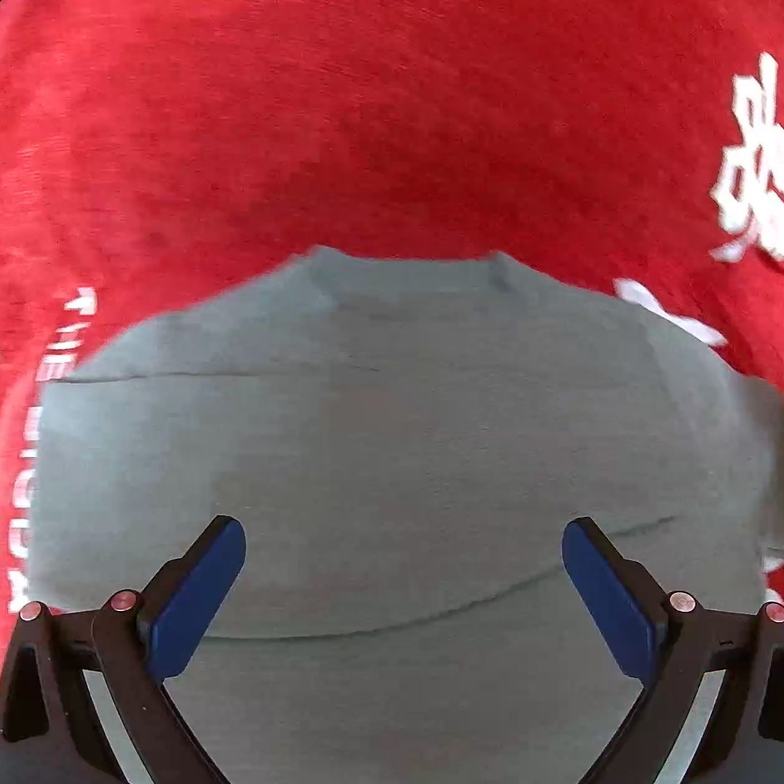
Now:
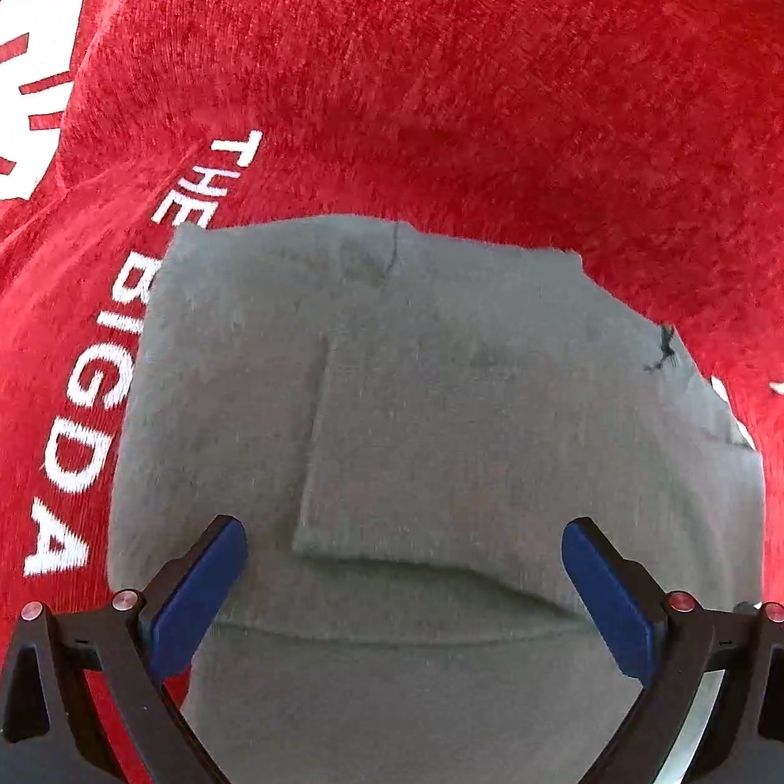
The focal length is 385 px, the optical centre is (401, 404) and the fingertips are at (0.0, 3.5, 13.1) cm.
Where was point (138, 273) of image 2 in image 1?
[36, 418]
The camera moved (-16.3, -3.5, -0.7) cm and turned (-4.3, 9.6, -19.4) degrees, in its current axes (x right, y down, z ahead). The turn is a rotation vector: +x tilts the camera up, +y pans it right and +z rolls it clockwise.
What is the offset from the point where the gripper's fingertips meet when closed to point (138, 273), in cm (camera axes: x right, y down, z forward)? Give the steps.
In image 1: (36, 418)
Lens distortion: too large to triangulate
Depth ≈ 15.0 cm
Right of the camera ≈ -13.1 cm
Down from the camera ≈ -6.5 cm
From the fingertips = (right, down, depth) - fingertips = (-13.1, -6.5, 15.0) - (0.0, 3.5, 13.1) = (-13.1, -10.0, 1.9) cm
Between the fingers? no
